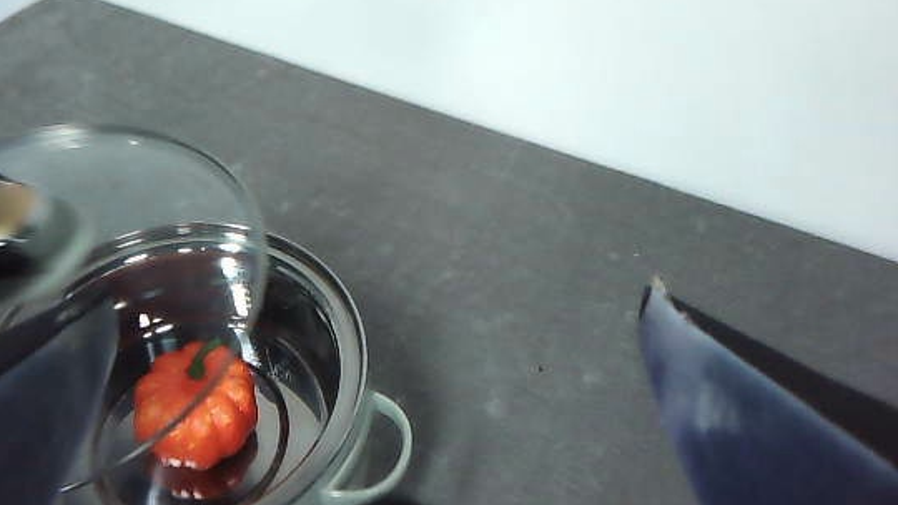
<question>What distance is the orange pumpkin at (193, 404) from the robot's fingertips? Report lengths in m. A rough figure will do.</question>
<answer>0.36 m</answer>
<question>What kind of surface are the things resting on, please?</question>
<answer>A grey tabletop</answer>
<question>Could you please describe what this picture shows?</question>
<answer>A small orange pumpkin sits inside a shiny metal pot with a clear lid partly over it, with a gripper's dark blue fingers in the foreground.</answer>
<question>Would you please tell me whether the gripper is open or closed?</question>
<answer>The gripper is open.</answer>
